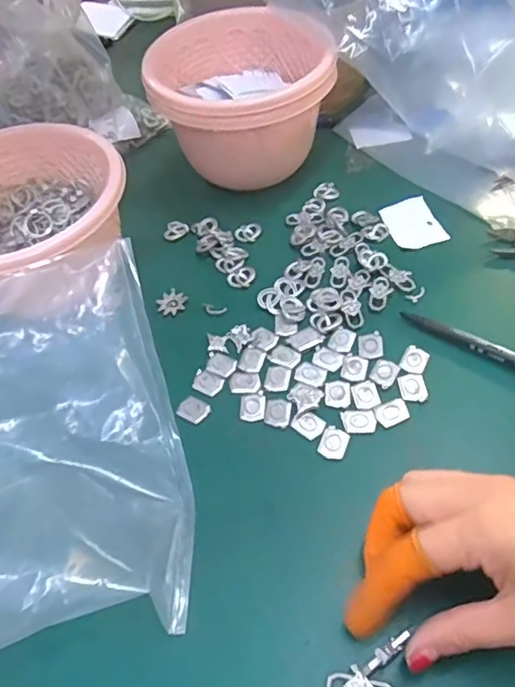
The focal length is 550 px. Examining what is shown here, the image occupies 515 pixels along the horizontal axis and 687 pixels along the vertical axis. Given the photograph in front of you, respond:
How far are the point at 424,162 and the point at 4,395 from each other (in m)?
0.398

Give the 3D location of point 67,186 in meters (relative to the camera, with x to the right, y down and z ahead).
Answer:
(-0.150, -0.124, 0.441)

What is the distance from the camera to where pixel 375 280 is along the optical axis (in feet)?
1.341

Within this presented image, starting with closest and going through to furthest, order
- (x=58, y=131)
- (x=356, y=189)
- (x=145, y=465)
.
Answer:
(x=145, y=465)
(x=58, y=131)
(x=356, y=189)

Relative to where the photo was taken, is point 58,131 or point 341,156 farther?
point 341,156

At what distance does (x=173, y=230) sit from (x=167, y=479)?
9.21 inches

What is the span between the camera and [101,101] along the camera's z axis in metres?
0.522

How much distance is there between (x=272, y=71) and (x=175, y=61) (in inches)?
3.47

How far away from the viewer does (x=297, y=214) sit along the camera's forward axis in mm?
459

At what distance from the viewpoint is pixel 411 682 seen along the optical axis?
10.06 inches

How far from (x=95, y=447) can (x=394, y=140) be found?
0.391 m

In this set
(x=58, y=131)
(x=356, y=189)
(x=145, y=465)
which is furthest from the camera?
(x=356, y=189)

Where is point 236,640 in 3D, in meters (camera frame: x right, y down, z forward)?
(-0.010, 0.148, 0.272)

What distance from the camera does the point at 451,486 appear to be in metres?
0.256

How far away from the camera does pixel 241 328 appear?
39.4cm

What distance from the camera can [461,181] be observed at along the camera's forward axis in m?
0.479

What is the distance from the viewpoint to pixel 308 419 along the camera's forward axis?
344 millimetres

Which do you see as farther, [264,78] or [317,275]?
[264,78]

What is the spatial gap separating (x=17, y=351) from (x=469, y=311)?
11.70 inches

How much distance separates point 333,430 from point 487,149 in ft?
1.011

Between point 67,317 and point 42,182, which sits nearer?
point 67,317

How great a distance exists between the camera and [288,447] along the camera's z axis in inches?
13.20

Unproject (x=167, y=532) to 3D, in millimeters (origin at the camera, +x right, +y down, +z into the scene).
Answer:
(-50, 103, 300)
